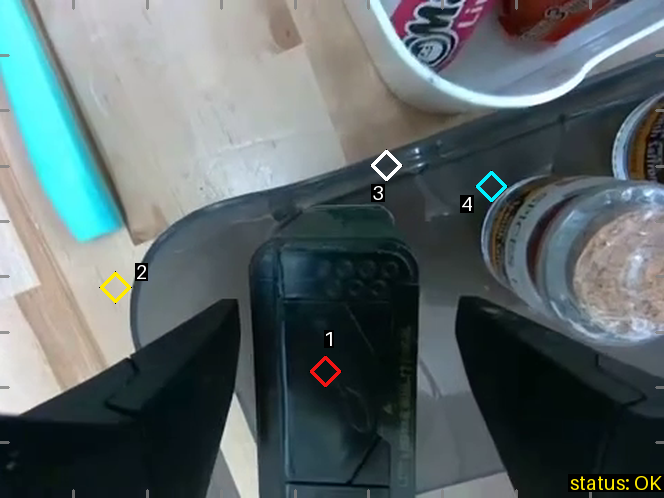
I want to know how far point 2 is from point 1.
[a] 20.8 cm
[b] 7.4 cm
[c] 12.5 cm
[c] 12.5 cm
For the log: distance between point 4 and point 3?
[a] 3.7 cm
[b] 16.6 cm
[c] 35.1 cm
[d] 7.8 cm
[a] 3.7 cm
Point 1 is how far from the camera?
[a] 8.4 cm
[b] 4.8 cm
[a] 8.4 cm
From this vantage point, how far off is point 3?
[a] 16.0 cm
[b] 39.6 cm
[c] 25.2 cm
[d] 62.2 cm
[a] 16.0 cm
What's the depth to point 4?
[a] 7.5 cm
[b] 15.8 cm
[b] 15.8 cm
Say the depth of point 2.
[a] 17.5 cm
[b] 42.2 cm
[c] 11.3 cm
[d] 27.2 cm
[a] 17.5 cm
